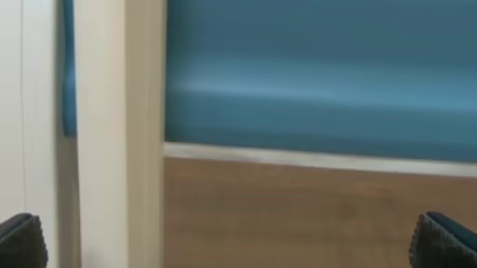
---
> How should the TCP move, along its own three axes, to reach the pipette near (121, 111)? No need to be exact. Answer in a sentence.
You'd move 3 cm left, 1 cm up and 3 cm forward.
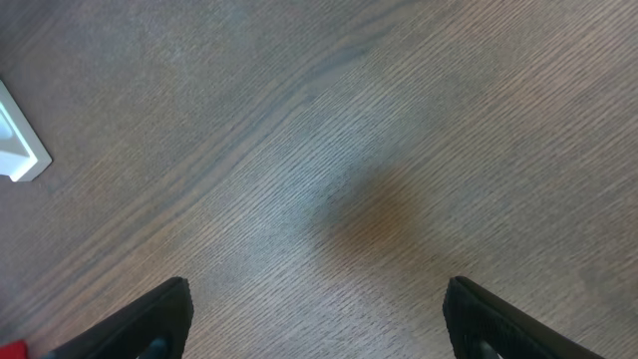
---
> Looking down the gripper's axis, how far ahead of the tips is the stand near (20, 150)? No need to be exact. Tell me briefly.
13 cm from the fingertips.
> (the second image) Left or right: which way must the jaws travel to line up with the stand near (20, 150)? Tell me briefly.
Left, as far as I can tell.
